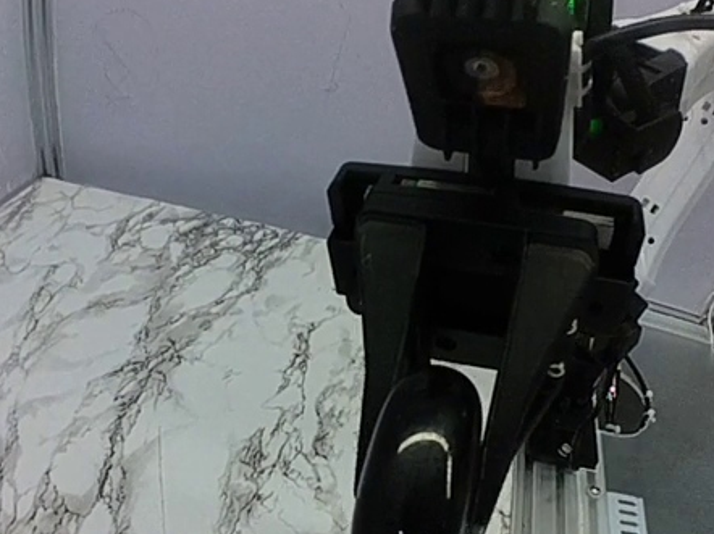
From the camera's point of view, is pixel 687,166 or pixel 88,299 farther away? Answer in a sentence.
Of pixel 88,299 and pixel 687,166, the one with the larger depth is pixel 88,299.
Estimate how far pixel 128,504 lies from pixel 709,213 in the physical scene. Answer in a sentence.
The distance separating pixel 709,213 and pixel 128,504 is roughly 693 millimetres.
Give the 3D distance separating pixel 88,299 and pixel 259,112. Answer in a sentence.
A string stretched from pixel 88,299 to pixel 259,112 would measure 311 millimetres.
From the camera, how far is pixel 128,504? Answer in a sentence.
In camera coordinates, pixel 128,504 has a depth of 355 millimetres.
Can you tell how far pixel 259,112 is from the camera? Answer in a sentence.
Along the camera's viewing axis, pixel 259,112 is 671 millimetres out.
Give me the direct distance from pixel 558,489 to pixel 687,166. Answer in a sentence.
In the real scene, pixel 558,489 and pixel 687,166 are separated by 295 millimetres, point to point.
